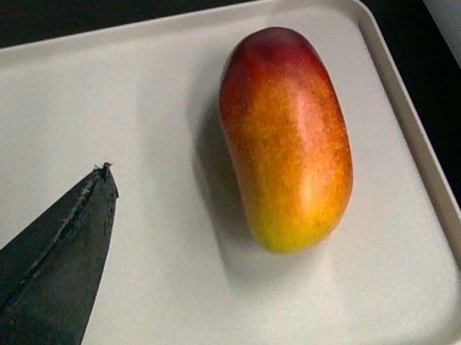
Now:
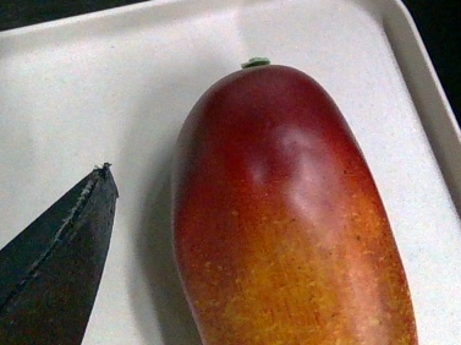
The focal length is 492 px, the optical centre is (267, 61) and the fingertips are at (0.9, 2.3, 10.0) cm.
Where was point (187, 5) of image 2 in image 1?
[235, 12]
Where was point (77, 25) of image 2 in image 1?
[167, 22]
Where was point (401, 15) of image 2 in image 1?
[369, 19]
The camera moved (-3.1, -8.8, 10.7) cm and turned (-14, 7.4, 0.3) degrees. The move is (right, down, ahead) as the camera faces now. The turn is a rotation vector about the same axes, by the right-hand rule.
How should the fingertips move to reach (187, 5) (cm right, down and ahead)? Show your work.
In image 1: (235, 12)
Lens distortion: small
With the camera's turn undone = (235, 12) rotated by (14, -7.4, -0.3) degrees = (166, -117)
Shift in y = -117 - 5 = -122 px
Pixels from centre = -117 - 61 = -178 px
Depth = (focal length × move down - pixels from centre × move ahead) / shift = (492 × (-8.8) - (-178) × 10.7) / (-122) = (-4329.6 - (-1904.6)) / (-122) = -2425 / (-122) = 19.9 cm
Right of the camera = (x - centre x) × depth / focal length = (187 - 267) × 19.9 / 492 = -3.2 cm
Down from the camera = (y - centre y) × depth / focal length = (5 - 61) × 19.9 / 492 = -2.3 cm
Offset = (right, down, depth) - fingertips = (-3.2, -2.3, 19.9) - (0.9, 2.3, 10.0) = (-4.1, -4.6, 9.9) cm
Would closing now pinch that exact spot? no
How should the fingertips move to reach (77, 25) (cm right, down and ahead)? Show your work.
In image 1: (167, 22)
Lens distortion: small
With the camera's turn undone = (167, 22) rotated by (14, -7.4, -0.3) degrees = (91, -107)
Shift in y = -107 - 25 = -132 px
Pixels from centre = -107 - 61 = -168 px
Depth = (focal length × move down - pixels from centre × move ahead) / shift = (492 × (-8.8) - (-168) × 10.7) / (-132) = (-4329.6 - (-1797.6)) / (-132) = -2532 / (-132) = 19.2 cm
Right of the camera = (x - centre x) × depth / focal length = (77 - 267) × 19.2 / 492 = -7.4 cm
Down from the camera = (y - centre y) × depth / focal length = (25 - 61) × 19.2 / 492 = -1.4 cm
Offset = (right, down, depth) - fingertips = (-7.4, -1.4, 19.2) - (0.9, 2.3, 10.0) = (-8.3, -3.7, 9.2) cm
Would closing now pinch that exact spot? no
